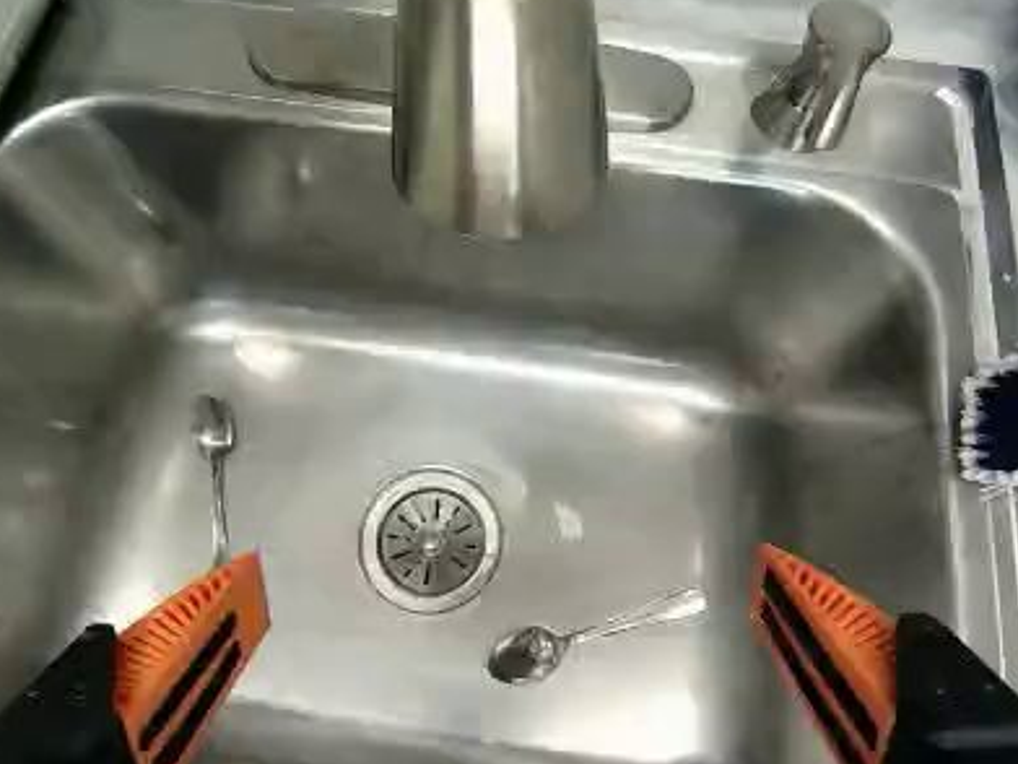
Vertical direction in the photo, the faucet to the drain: down.
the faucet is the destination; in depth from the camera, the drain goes closer
